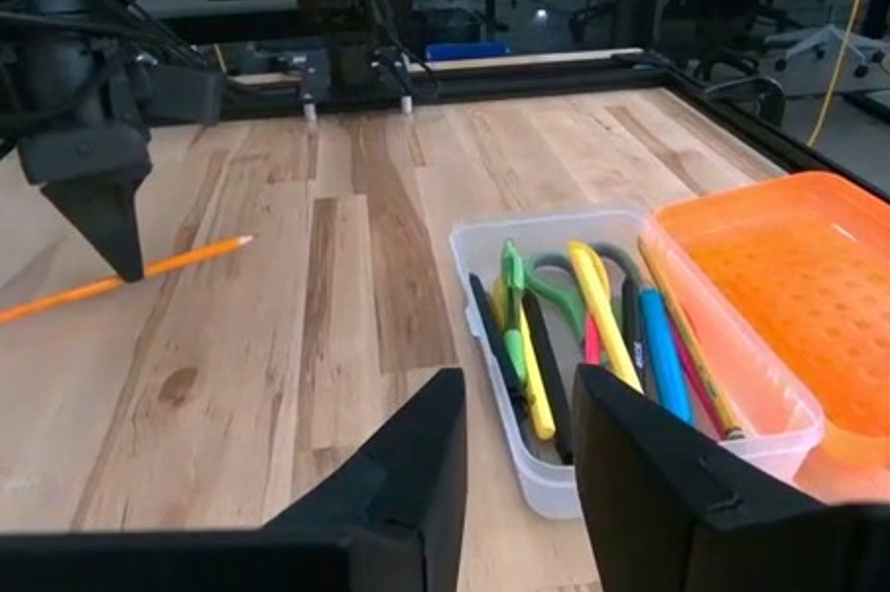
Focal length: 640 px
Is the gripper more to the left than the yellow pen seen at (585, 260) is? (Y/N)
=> Y
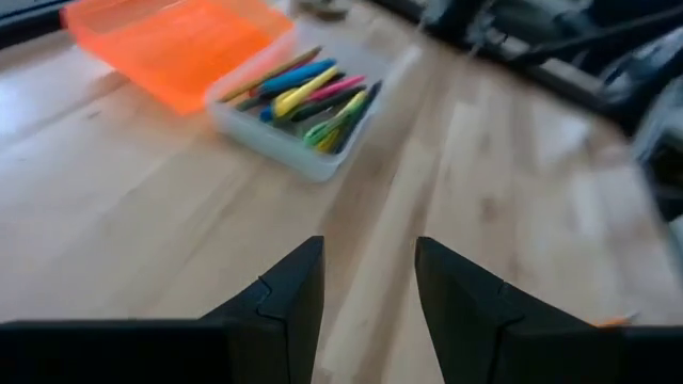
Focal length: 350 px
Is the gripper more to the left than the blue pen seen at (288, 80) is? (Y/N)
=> N
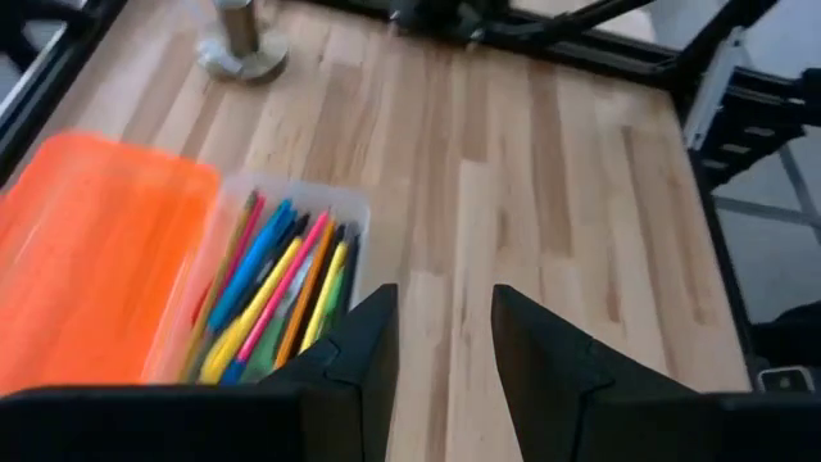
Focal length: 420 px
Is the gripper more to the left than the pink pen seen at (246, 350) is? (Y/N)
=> N
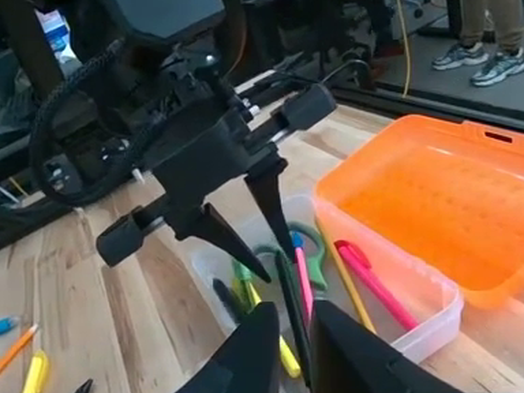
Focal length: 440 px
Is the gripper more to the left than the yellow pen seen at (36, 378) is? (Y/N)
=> N
